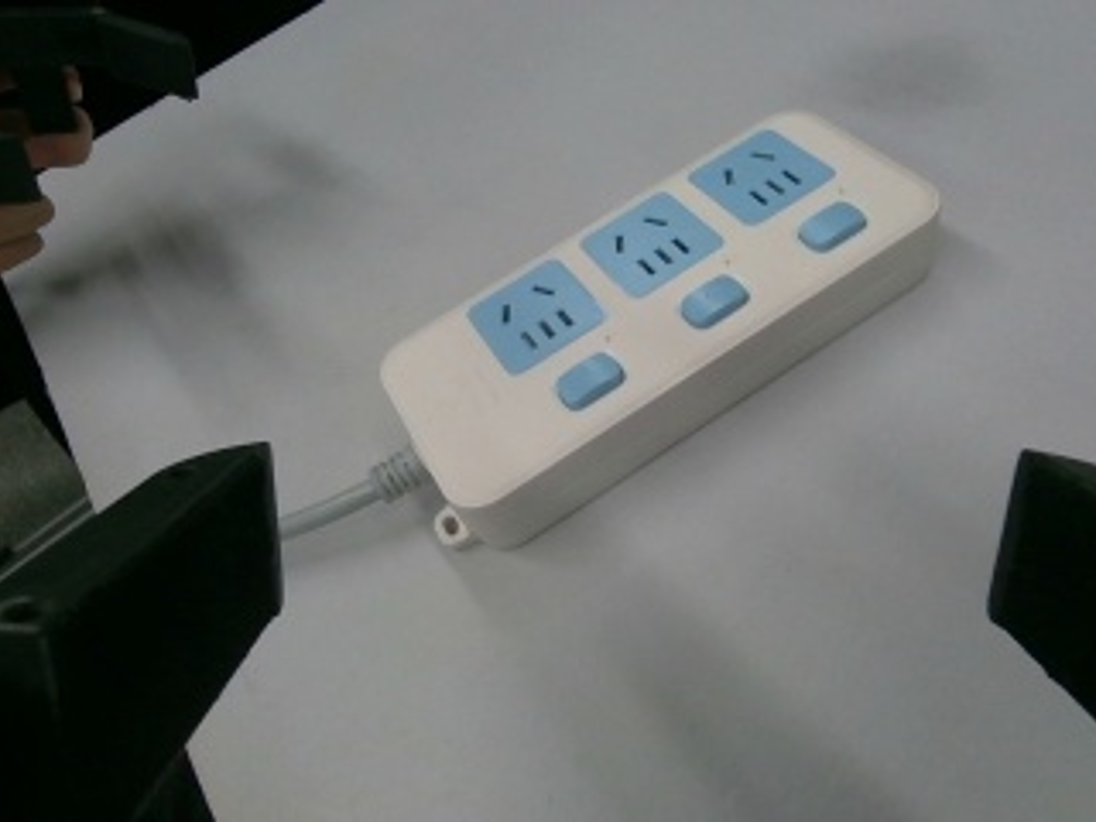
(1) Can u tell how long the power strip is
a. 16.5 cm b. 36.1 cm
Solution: a
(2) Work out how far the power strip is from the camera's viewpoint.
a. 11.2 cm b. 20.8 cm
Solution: b
